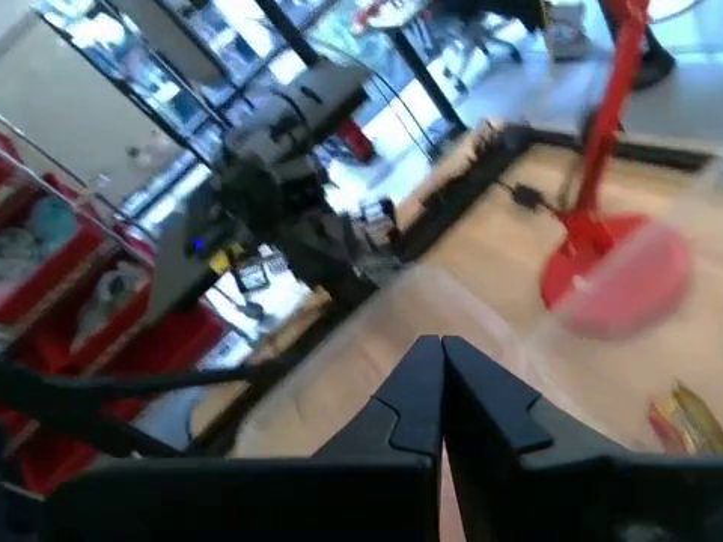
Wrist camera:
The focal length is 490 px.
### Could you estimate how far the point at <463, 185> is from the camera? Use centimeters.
77.7 cm

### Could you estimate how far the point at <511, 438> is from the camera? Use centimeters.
6.0 cm

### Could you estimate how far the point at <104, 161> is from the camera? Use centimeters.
287.9 cm

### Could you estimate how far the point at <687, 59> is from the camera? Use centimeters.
205.1 cm

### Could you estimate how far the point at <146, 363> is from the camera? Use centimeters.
246.5 cm

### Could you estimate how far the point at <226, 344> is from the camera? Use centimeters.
259.8 cm

